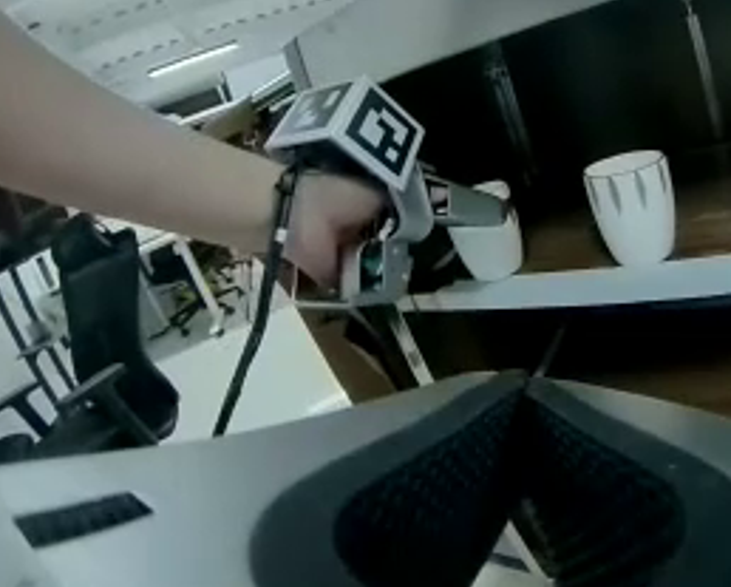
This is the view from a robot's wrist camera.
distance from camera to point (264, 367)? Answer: 2436 millimetres from the camera.
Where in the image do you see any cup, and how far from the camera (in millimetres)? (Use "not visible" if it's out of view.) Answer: (483, 242), 431 millimetres
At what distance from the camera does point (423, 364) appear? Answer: About 542 millimetres.
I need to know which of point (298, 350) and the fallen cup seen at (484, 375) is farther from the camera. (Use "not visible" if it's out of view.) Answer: not visible
